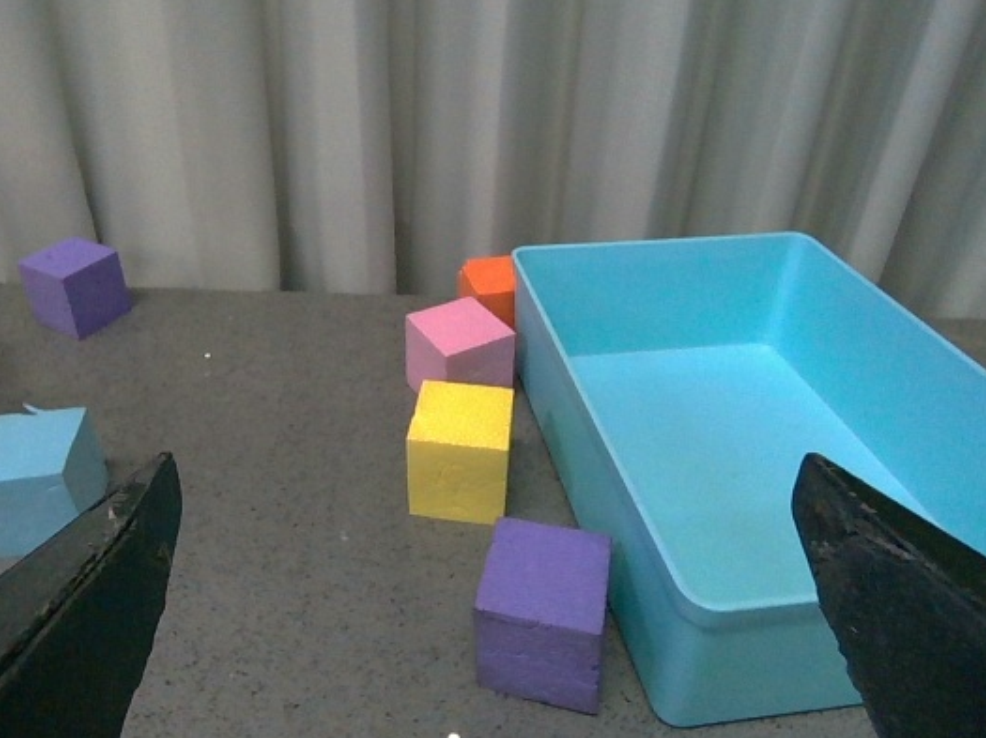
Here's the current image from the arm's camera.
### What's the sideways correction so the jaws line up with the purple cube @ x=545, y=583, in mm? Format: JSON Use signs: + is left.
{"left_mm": -53}

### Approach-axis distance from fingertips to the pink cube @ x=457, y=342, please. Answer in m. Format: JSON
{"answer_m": 0.354}

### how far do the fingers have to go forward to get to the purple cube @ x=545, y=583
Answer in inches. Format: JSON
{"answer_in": 6.2}

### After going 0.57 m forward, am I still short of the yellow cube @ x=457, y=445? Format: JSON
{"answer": false}

